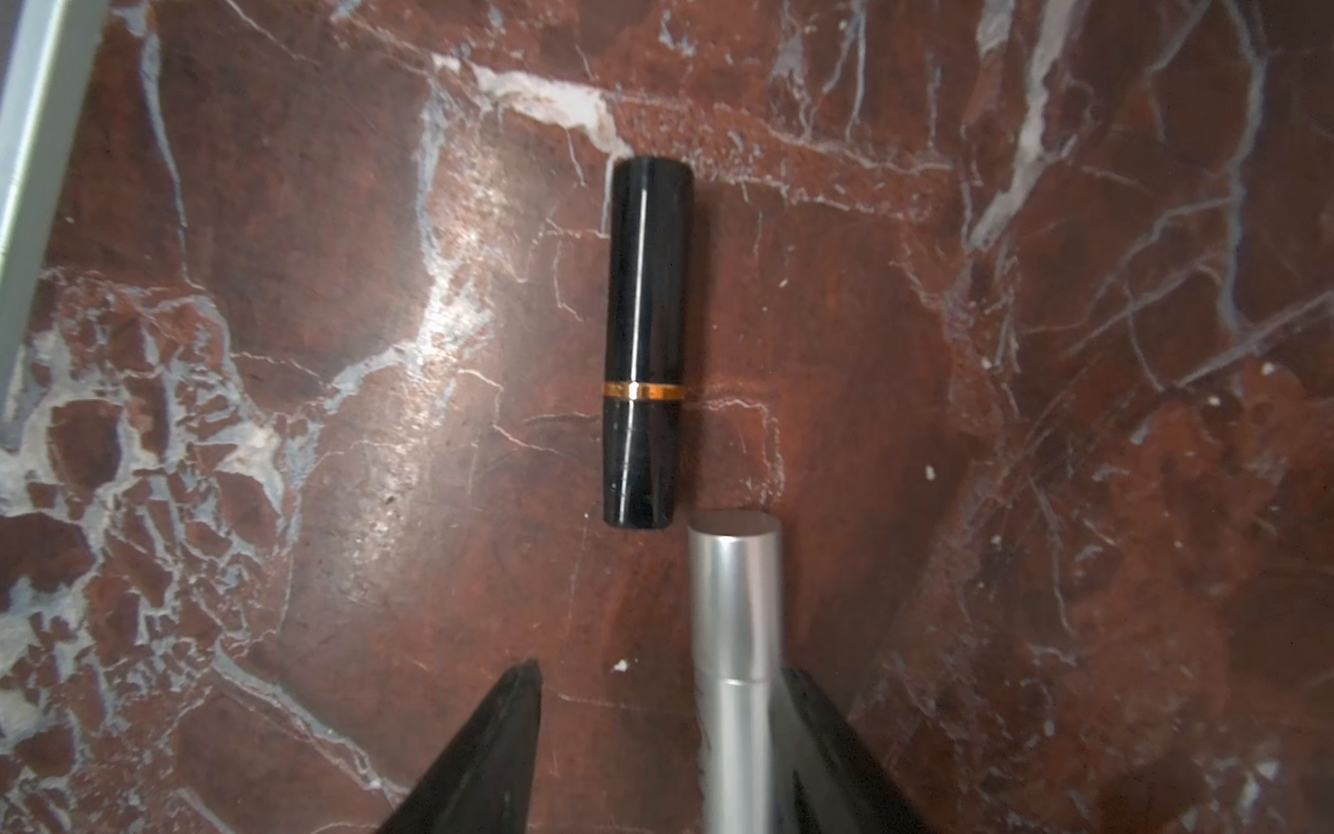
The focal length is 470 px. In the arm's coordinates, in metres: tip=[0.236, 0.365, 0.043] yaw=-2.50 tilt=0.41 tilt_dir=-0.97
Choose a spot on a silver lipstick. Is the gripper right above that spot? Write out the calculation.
Silver lipstick: pixel (737, 648)
Going straight down, the gripper lands at: (652, 609)
Error right in the image ≈ 0.019 m
Error up in the image ≈ 0.001 m
Image right, in the arm's axes = (cos(yaw), sin(yaw)) = (cos(-2.50), sin(-2.50)) = (-0.801, -0.598)
Image up, in the arm's axes = (-sin(yaw), cos(yaw)) = (0.598, -0.801)
Move = error right * image right + error up * image up = 0.019 * (-0.801, -0.598) + 0.001 * (0.598, -0.801) = (-0.015, -0.012) m
New position = tip + move = (0.236, 0.365) + (-0.015, -0.012) = (0.221, 0.353) m
Length of the move = sqrt((-0.015)^2 + (-0.012)^2) = 0.019 m
Lined up (within 0.02 m)? 0.019 < 0.02, so yes
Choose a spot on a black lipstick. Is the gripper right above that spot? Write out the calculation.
Black lipstick: pixel (645, 339)
Going straight down, the gripper lands at: (652, 609)
Error right in the image ≈ -0.003 m
Error up in the image ≈ 0.067 m
Image right, in the arm's axes = (cos(yaw), sin(yaw)) = (cos(-2.50), sin(-2.50)) = (-0.801, -0.598)
Image up, in the arm's axes = (-sin(yaw), cos(yaw)) = (0.598, -0.801)
Move = error right * image right + error up * image up = -0.003 * (-0.801, -0.598) + 0.067 * (0.598, -0.801) = (0.042, -0.052) m
New position = tip + move = (0.236, 0.365) + (0.042, -0.052) = (0.278, 0.313) m
Length of the move = sqrt(0.042^2 + (-0.052)^2) = 0.067 m
Lined up (within 0.02 m)? 0.067 >= 0.02, so no
